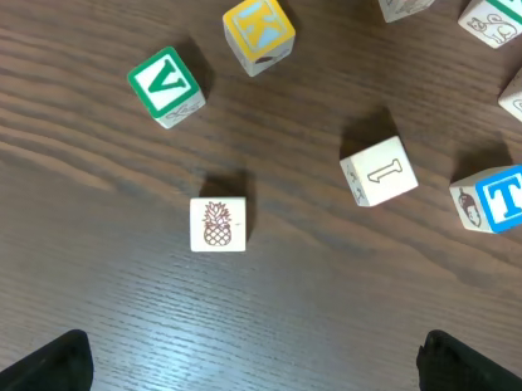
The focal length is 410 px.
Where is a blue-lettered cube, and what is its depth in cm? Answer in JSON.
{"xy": [496, 200], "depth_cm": 22.3}
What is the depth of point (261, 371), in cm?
25.6
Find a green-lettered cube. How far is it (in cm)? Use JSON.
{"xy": [166, 87], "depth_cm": 22.0}
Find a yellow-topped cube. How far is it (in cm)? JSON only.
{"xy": [258, 29], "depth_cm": 22.0}
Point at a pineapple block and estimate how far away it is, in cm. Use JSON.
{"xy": [216, 211], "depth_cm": 22.3}
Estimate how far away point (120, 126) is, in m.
0.252
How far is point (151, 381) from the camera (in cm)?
25.7
